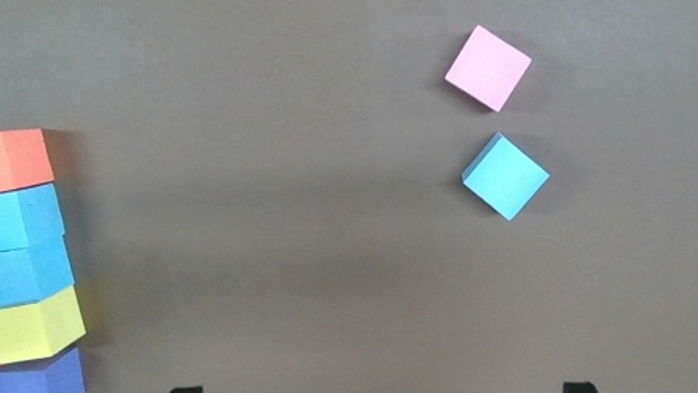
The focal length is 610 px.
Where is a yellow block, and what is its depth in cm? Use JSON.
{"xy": [36, 329], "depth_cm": 63.4}
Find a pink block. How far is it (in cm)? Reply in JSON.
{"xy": [489, 66], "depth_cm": 57.9}
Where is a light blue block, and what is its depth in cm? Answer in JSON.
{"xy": [25, 274], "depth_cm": 62.5}
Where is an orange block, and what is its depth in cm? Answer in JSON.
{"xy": [5, 160], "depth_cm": 61.0}
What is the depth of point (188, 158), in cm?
66.4
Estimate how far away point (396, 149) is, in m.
0.65
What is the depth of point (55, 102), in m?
0.66
